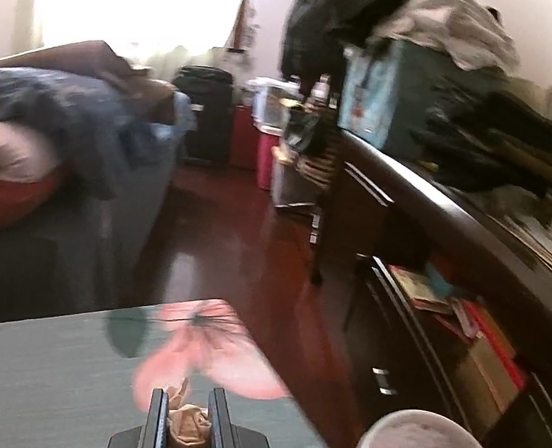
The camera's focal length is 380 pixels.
depth of the spot at (x=278, y=236)
[inches] Roughly is fine. Don't use digits.
seventy-six inches
Work out whether the spot at (x=2, y=273) or the spot at (x=431, y=276) is the more distant one.
the spot at (x=431, y=276)
Compute the depth of the crumpled brown paper wad in camera coordinates. [inches] Roughly is fine. Don't use digits.
four inches
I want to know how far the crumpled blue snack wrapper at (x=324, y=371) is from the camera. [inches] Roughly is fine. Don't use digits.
no crumpled blue snack wrapper in view
The dark cabinet at (x=469, y=275) is how far from the camera? [inches] Roughly is fine. Don't use digits.
twenty-four inches
